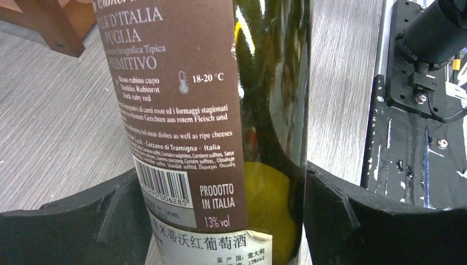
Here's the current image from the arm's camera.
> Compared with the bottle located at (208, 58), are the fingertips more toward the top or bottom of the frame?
bottom
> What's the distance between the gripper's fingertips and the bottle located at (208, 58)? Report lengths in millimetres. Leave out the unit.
96
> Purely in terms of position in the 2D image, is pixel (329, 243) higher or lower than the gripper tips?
lower
